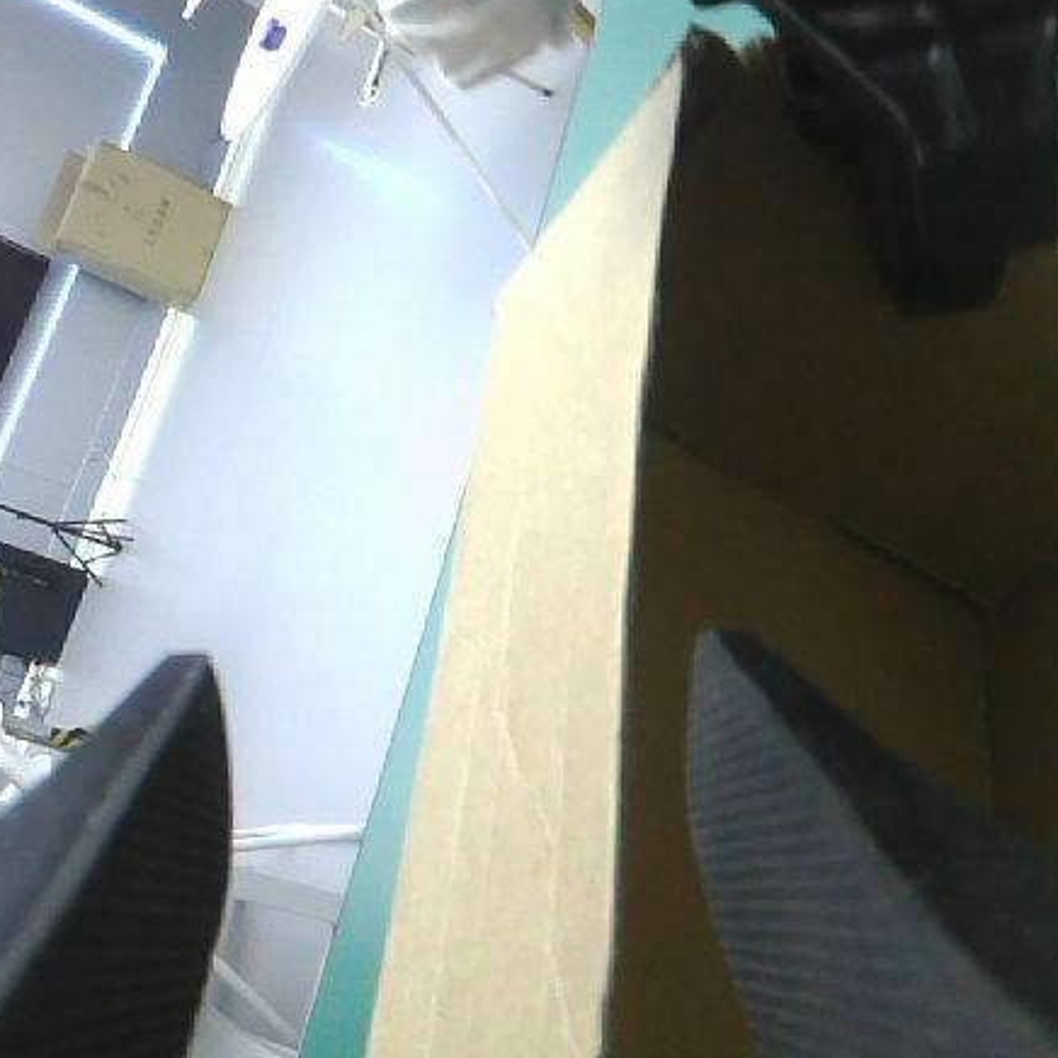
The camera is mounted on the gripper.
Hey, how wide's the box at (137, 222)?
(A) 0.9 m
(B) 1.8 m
A
